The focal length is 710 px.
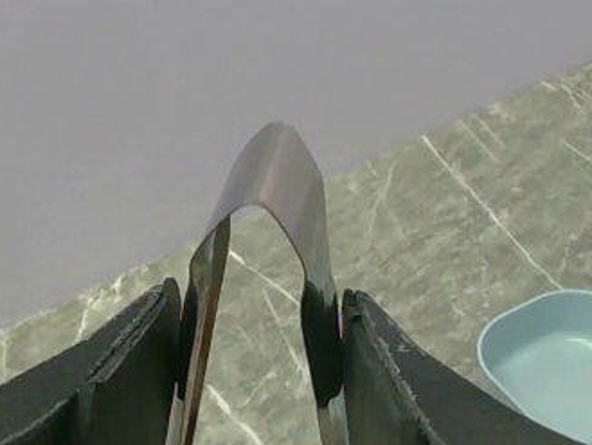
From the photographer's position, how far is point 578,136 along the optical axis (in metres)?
0.67

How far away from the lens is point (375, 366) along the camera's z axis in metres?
0.10

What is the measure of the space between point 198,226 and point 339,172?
14.8 cm

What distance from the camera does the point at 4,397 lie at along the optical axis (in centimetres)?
8.7

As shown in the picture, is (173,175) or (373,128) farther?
(373,128)

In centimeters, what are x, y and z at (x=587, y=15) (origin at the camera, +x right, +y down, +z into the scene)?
(31.4, -22.3, 75.8)

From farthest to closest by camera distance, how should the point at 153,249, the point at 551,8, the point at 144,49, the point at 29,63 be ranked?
1. the point at 551,8
2. the point at 153,249
3. the point at 144,49
4. the point at 29,63

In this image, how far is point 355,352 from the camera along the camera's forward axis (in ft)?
0.39

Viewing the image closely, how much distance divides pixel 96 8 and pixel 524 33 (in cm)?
43.8

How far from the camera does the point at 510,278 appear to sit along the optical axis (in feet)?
1.74

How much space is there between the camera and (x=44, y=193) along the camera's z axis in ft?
1.82

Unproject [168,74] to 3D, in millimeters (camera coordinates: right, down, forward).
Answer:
(-102, -118, 561)

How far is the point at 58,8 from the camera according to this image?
0.50 metres

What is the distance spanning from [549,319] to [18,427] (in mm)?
428

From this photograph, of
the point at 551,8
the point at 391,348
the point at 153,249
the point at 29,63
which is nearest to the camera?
the point at 391,348

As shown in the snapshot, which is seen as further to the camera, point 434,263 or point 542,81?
point 542,81

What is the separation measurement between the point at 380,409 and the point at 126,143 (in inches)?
19.96

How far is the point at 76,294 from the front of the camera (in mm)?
601

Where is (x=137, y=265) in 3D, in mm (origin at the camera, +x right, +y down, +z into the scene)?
(-139, 38, 619)

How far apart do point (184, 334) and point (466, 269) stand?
0.43m

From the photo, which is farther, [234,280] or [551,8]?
[551,8]

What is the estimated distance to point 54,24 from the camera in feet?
1.65

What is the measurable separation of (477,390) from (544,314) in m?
0.39
